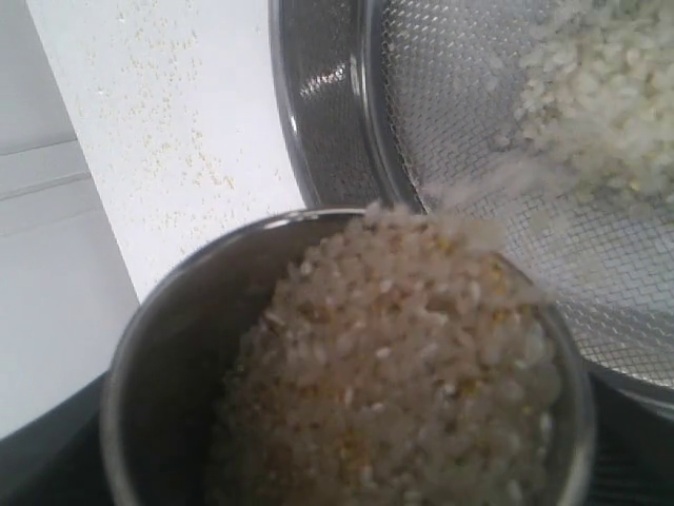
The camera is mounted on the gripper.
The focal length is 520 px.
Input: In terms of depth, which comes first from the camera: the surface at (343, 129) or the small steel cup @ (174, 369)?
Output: The small steel cup @ (174, 369) is nearer the lens.
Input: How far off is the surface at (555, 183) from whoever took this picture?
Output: Roughly 16.8 cm.
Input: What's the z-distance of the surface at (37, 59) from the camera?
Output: I'd estimate 85.6 cm.
